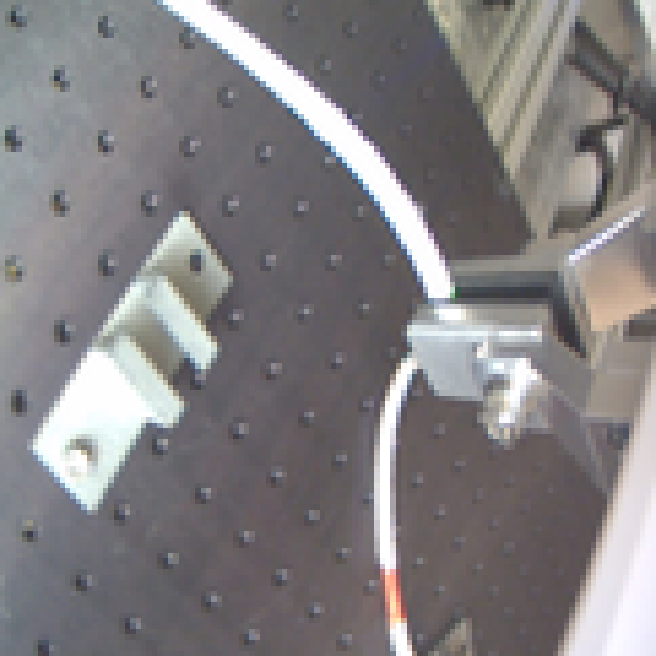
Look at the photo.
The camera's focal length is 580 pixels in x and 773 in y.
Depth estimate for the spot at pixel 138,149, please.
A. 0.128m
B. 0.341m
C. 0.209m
C
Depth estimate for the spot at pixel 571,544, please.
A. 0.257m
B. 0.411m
B
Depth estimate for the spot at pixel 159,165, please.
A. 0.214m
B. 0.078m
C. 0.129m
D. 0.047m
A
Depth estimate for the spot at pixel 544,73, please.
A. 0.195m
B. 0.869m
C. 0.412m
C
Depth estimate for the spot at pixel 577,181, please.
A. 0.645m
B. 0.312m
A
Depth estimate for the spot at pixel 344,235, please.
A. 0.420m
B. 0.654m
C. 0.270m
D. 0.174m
C
